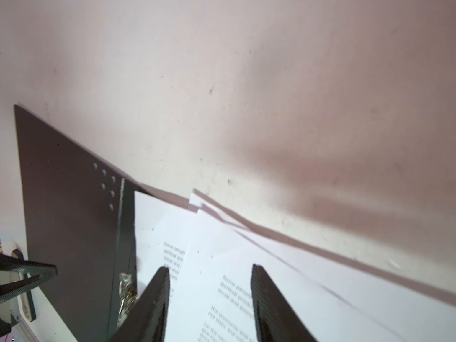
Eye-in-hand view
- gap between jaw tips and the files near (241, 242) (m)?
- approximately 0.044 m
